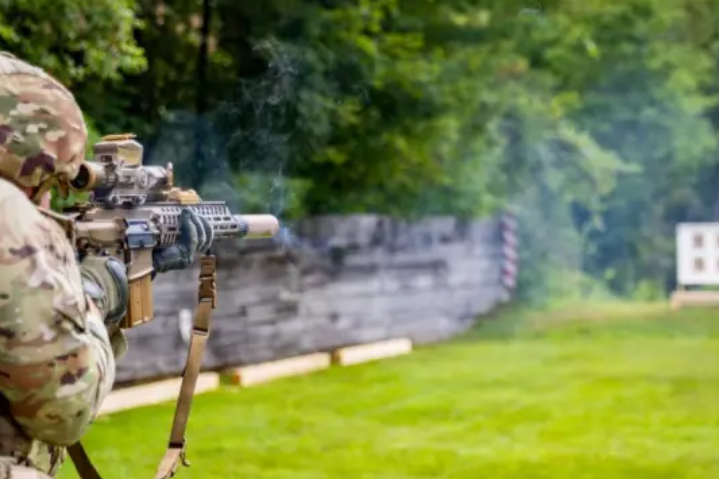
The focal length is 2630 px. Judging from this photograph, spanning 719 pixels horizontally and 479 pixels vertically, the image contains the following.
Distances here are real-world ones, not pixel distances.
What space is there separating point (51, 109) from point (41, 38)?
23.4 feet

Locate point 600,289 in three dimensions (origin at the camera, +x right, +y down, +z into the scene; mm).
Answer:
(1243, 257, 13564)

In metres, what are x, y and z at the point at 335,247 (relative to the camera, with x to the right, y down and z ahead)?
(-0.13, 0.04, 14.05)

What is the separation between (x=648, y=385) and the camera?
12.7 metres

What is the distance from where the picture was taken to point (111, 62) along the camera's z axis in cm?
1103

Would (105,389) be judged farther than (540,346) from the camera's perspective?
No

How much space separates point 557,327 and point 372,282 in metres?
1.17

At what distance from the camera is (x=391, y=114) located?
13.2 meters

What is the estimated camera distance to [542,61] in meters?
14.3

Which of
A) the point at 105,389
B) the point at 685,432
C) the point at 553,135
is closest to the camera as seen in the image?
the point at 105,389

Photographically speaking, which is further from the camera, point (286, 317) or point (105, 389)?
point (286, 317)

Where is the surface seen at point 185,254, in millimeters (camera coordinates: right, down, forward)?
(-371, 32, 5607)

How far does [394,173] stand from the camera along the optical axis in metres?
14.0

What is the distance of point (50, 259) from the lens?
3561 mm

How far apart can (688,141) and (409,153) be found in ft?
4.88

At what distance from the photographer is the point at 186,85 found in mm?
12529

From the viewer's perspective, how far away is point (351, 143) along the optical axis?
1306 cm

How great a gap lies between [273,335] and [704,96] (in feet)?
8.13

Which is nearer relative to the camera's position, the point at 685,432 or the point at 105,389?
the point at 105,389

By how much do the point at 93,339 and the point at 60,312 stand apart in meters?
0.16

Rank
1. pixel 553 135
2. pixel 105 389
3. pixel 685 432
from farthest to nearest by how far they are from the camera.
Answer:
pixel 553 135
pixel 685 432
pixel 105 389

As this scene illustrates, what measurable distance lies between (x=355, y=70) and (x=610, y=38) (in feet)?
6.61

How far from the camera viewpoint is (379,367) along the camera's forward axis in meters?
13.7
